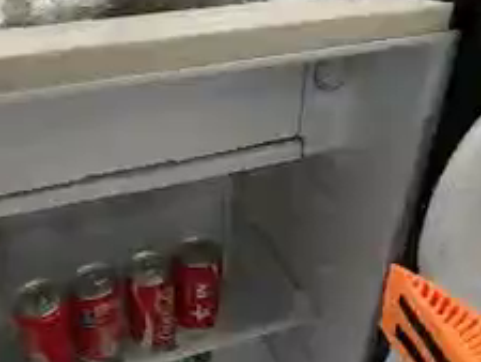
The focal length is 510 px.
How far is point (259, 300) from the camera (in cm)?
66.0
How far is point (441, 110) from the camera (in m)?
0.394
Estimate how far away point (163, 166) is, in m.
0.461
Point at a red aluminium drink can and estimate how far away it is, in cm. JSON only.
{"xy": [39, 309], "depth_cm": 52.2}
